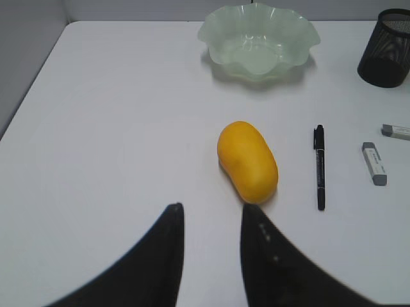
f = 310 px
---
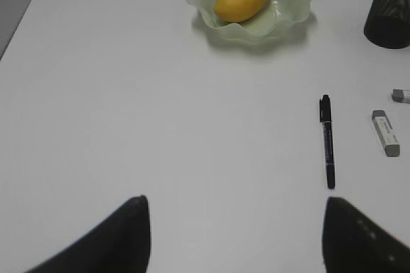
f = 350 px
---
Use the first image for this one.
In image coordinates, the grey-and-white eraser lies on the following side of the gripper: right.
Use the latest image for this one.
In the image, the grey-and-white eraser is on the right.
